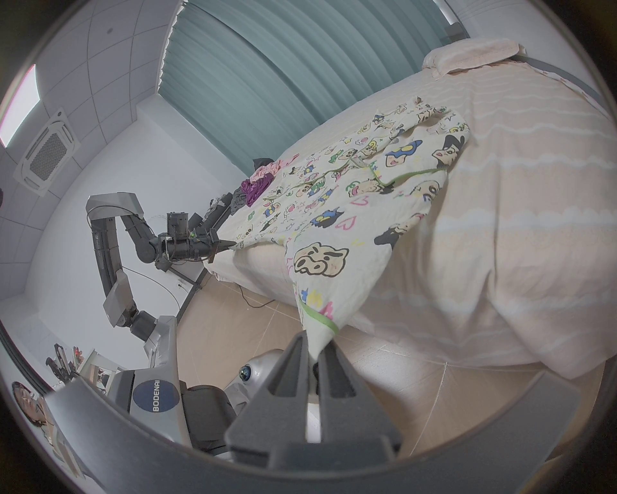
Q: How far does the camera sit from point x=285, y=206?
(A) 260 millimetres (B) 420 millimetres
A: (B) 420 millimetres
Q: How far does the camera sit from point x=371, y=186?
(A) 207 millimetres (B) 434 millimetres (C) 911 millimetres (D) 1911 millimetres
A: (A) 207 millimetres
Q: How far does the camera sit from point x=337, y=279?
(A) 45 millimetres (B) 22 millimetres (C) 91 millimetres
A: (C) 91 millimetres
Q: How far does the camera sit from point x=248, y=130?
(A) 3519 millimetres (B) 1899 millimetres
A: (B) 1899 millimetres
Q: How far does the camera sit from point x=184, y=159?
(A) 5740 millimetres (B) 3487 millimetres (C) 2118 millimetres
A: (C) 2118 millimetres
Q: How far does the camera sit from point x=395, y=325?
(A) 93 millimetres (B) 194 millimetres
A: (B) 194 millimetres
